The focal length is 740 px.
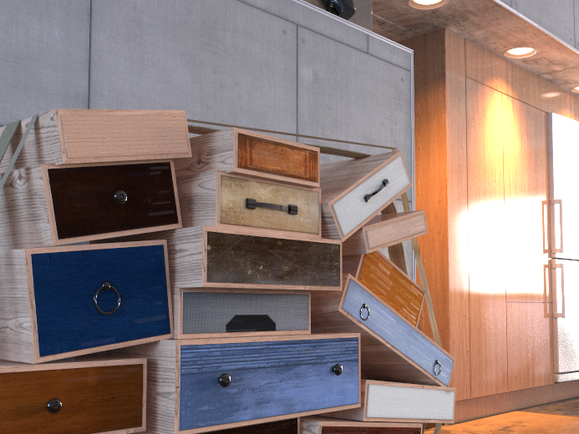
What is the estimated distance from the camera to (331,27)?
3.47 metres

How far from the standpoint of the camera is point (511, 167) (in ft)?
18.7

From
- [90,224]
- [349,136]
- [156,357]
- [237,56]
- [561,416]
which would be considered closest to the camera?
[90,224]

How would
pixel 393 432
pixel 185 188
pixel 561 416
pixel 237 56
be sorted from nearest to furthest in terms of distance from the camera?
pixel 185 188, pixel 393 432, pixel 237 56, pixel 561 416

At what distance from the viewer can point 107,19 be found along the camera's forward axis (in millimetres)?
2607

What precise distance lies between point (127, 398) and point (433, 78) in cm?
394

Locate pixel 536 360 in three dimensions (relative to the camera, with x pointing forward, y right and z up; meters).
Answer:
(5.75, 1.97, -1.14)

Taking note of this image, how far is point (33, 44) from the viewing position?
2.40 m

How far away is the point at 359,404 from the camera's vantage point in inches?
88.5

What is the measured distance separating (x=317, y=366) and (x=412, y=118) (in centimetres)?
208

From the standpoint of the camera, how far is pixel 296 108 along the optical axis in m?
3.25

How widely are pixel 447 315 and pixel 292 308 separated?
2.98 metres

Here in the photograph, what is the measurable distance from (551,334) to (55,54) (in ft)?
15.7

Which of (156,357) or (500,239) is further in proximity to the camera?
(500,239)

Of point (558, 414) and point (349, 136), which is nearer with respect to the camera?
point (349, 136)

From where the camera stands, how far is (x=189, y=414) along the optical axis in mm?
1785

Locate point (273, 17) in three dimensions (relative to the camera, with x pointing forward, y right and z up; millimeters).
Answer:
(3199, -67, 845)

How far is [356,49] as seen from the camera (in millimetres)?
3596

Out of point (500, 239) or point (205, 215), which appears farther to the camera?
point (500, 239)

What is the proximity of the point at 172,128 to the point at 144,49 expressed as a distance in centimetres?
95

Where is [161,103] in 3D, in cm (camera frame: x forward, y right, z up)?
(274, -46, 41)

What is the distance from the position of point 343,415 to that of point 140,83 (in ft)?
4.45

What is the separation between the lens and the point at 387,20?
503 centimetres
